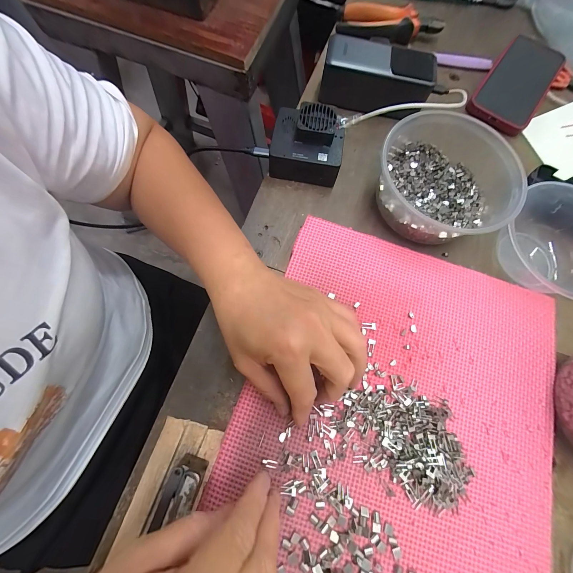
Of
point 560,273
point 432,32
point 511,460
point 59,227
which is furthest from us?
point 432,32

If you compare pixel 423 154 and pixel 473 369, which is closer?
pixel 473 369

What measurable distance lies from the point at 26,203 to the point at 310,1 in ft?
3.008

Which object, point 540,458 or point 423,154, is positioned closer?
point 540,458

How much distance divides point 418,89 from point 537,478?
410 mm

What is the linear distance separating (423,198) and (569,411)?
236 millimetres

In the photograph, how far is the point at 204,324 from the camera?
0.248 meters

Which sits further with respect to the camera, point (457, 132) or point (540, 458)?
point (457, 132)

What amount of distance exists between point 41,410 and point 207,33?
541 mm

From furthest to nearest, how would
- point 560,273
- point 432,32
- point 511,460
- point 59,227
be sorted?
point 432,32
point 560,273
point 511,460
point 59,227

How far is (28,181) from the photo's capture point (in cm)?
17.3

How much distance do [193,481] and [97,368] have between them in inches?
6.40

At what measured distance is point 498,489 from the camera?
21.4 centimetres

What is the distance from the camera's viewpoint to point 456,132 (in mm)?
278

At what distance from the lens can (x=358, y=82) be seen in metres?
0.314

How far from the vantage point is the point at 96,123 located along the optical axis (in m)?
0.211

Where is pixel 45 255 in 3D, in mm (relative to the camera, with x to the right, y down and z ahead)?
(-174, -23, 188)

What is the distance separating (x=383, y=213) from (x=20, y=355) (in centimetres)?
32.9

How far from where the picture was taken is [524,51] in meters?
0.392

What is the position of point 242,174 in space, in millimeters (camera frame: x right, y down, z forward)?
(-104, -261, 610)

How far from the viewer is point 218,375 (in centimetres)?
23.8

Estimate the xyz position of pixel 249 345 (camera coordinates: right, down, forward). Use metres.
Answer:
(-0.026, 0.041, 0.180)

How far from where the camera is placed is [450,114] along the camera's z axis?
0.888 ft
